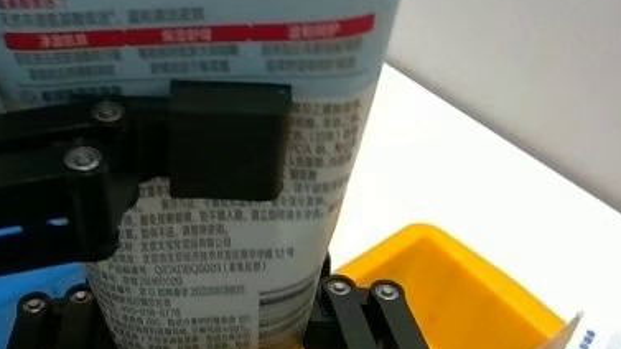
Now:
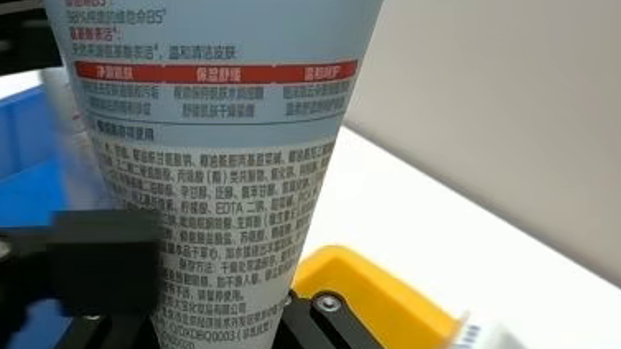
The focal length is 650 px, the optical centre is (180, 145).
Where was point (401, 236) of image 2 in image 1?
[491, 216]
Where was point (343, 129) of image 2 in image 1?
[430, 95]
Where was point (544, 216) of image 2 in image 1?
out of view
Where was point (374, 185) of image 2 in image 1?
[463, 158]
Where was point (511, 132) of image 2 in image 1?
out of view
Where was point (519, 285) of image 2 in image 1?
out of view
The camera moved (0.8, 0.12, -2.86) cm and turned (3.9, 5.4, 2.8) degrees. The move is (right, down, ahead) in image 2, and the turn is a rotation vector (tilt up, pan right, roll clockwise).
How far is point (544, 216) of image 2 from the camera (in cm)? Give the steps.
Match in image 1: out of view, so can't triangulate
Depth by eye ~ 48.1 cm
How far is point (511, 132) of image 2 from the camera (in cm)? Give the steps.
Match in image 1: out of view, so can't triangulate
Depth by eye ~ 47.5 cm
